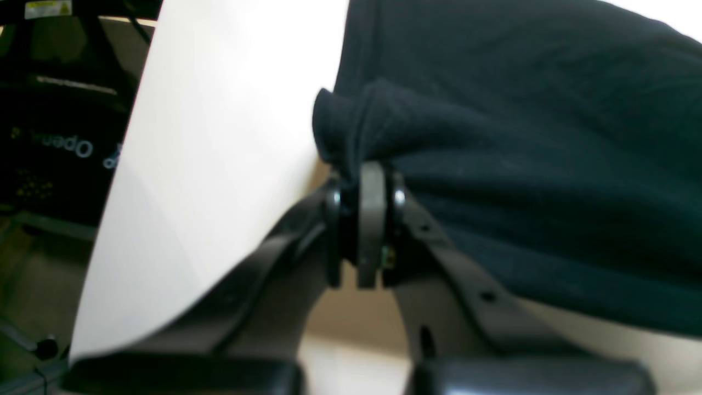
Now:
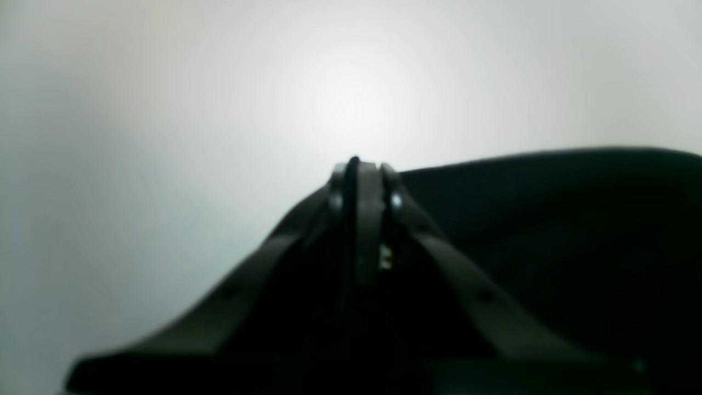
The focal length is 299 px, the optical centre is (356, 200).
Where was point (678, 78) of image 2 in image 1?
out of view
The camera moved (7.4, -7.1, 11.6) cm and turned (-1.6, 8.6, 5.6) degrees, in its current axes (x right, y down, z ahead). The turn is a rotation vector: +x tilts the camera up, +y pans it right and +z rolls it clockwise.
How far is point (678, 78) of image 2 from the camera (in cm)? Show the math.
Match in image 1: out of view, so can't triangulate
Depth by eye: about 15.3 cm
